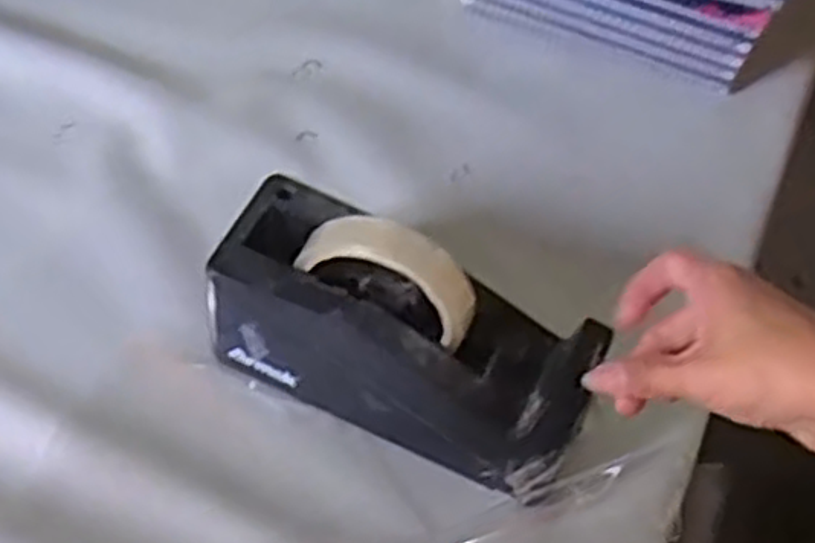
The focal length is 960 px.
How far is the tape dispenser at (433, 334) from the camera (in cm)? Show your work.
Edges: (213, 251), (583, 419)
Real size ~ 21.0 cm
Size in pixels = sqrt((583 - 213)**2 + (419 - 251)**2) = 406 px
Distance = focal length * real size / size in pixels = 960 * 21.0 / 406 = 49.7 cm
